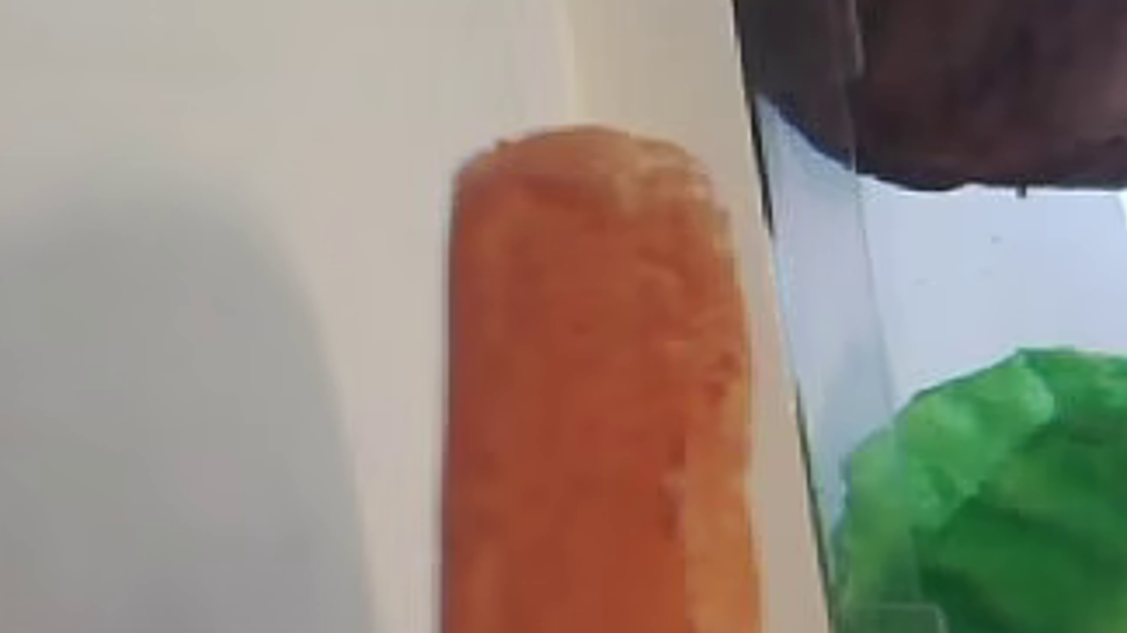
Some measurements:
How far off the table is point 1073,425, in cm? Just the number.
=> 4.6
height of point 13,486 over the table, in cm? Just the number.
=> 0.0
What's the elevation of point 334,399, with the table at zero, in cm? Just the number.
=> 0.0
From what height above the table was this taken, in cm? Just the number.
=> 16.7
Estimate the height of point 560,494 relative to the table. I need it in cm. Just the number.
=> 10.8
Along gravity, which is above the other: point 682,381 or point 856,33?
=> point 682,381
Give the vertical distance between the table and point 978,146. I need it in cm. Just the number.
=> 4.8
